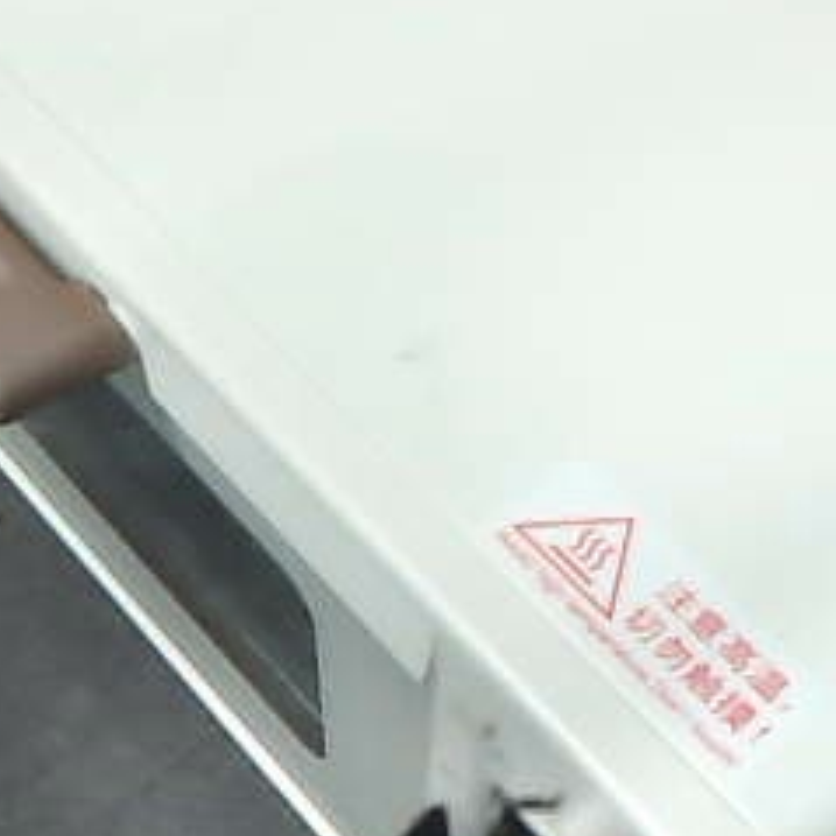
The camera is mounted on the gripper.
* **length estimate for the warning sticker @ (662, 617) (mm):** 48
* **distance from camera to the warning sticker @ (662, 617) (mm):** 232
